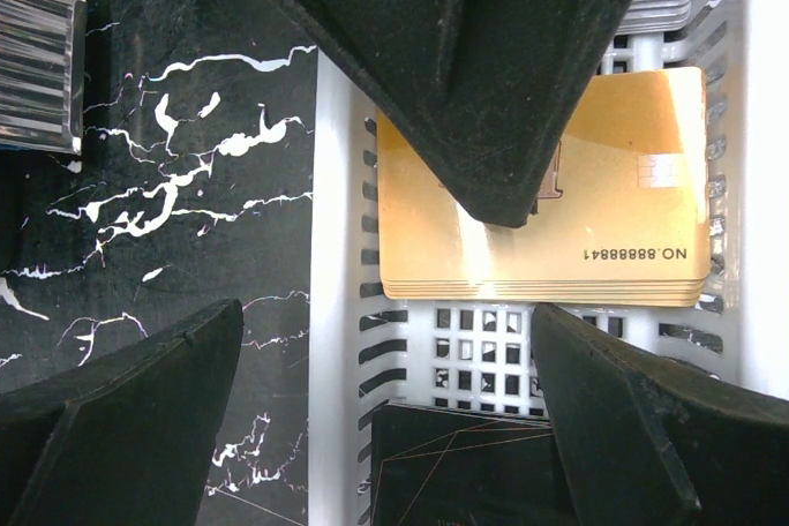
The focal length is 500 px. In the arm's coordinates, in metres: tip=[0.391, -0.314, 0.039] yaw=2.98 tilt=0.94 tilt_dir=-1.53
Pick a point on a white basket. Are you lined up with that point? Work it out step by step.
White basket: pixel (375, 335)
Going straight down, the gripper lands at: (384, 313)
Offset right in the picture ≈ -0.003 m
Offset up in the picture ≈ -0.007 m
Picture right, in the arm's axes = (cos(yaw), sin(yaw)) = (cos(2.98), sin(2.98)) = (-0.987, 0.161)
Picture up, in the arm's axes = (-sin(yaw), cos(yaw)) = (-0.161, -0.987)
Move = offset right × picture right + offset up × picture up = -0.003 × (-0.987, 0.161) + (-0.007) × (-0.161, -0.987) = (0.004, 0.006) m
Goal = tip + move = (0.391, -0.314) + (0.004, 0.006) = (0.395, -0.308) m
Distance to move = √(0.004² + 0.006²) = 0.007 m
Lined up (within 0.02 m)? 0.007 < 0.02, so yes
